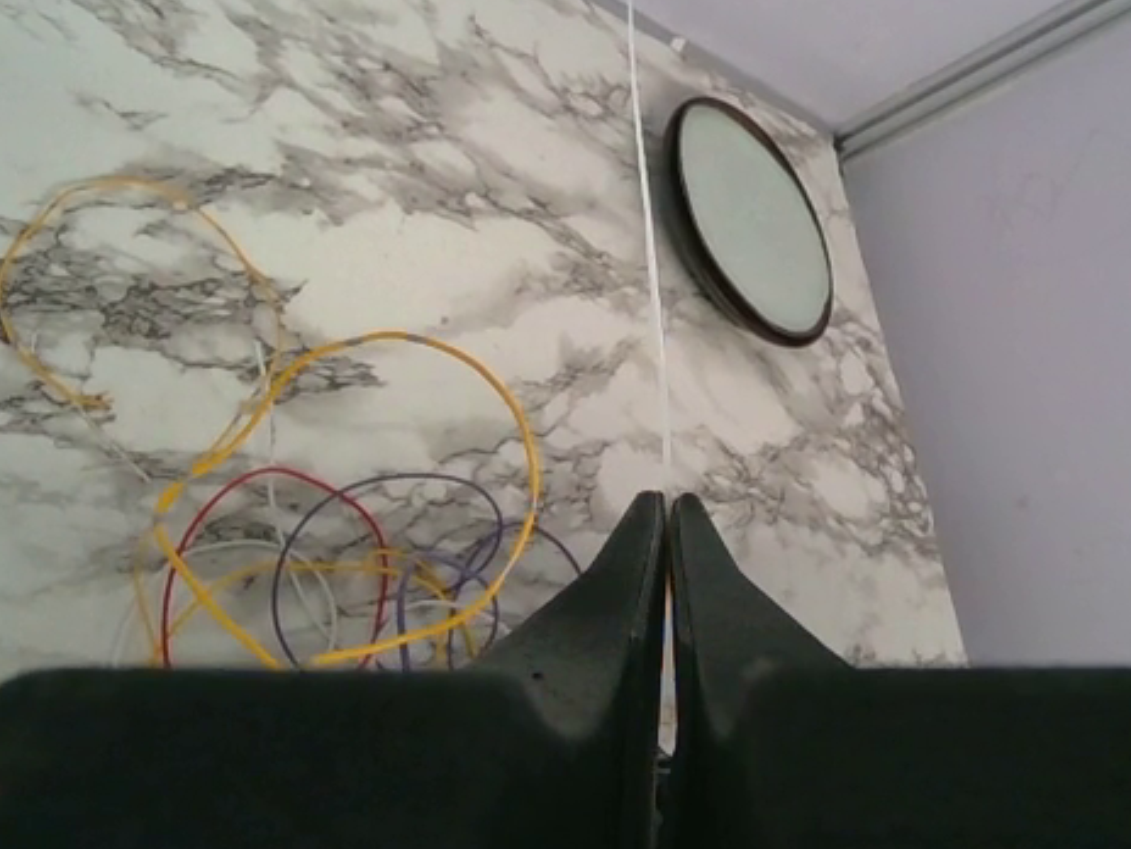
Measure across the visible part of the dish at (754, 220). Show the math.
True size ≈ 20.0 cm
Opposite edges: (677, 107), (811, 342)
Size in pixels = √((811 − 677)² + (342 − 107)²) = 271 px
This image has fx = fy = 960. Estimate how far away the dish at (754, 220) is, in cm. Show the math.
Depth = focal length × true size / size in pixels = 960 × 20.0 / 271 = 70.8 cm
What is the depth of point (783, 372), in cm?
73.8
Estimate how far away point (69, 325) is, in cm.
35.1
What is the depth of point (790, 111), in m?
0.940
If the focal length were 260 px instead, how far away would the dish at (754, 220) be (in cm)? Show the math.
Depth = focal length × true size / size in pixels = 260 × 20.0 / 271 = 19.2 cm
